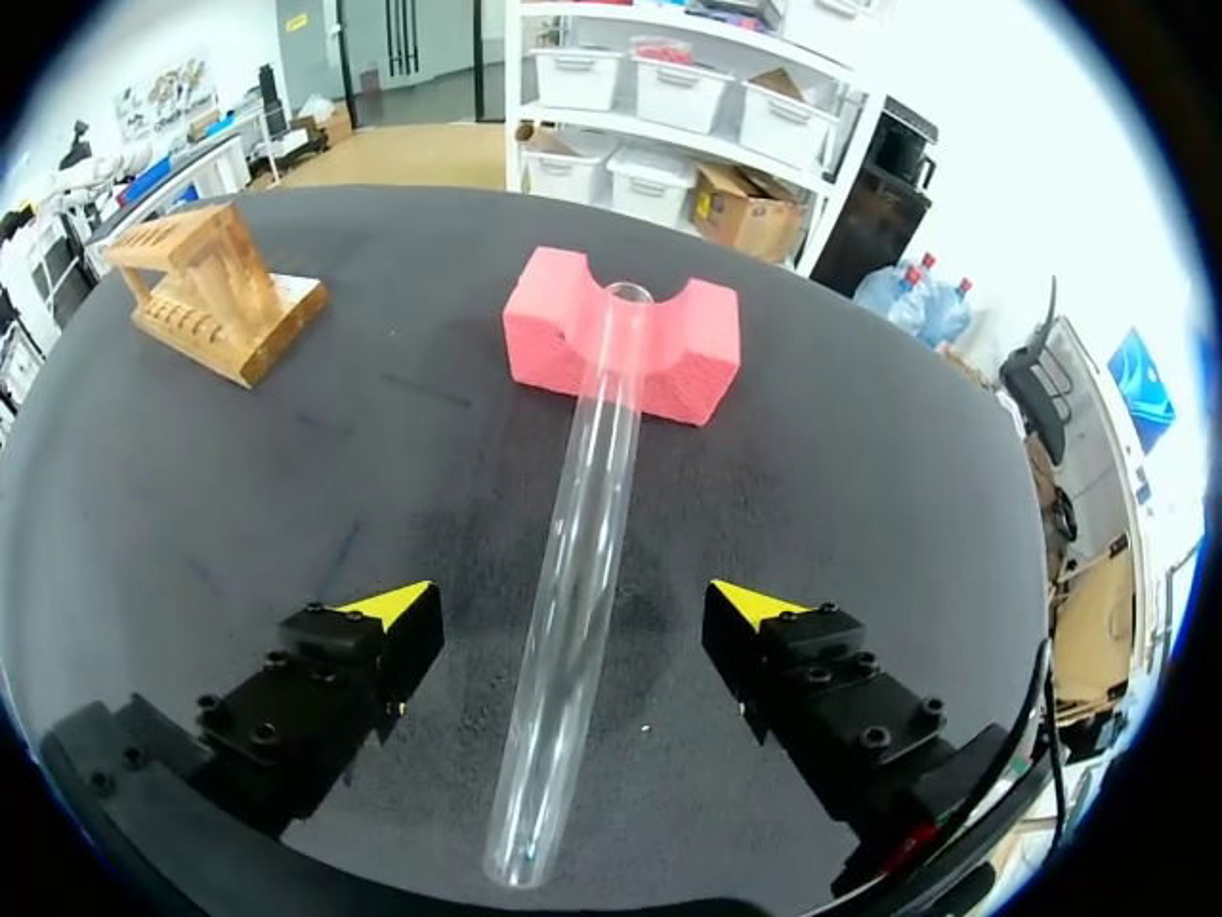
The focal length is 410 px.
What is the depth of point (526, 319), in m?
0.132
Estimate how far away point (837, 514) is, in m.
0.146
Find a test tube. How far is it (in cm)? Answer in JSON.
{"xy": [592, 440], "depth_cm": 13.5}
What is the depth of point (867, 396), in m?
0.184
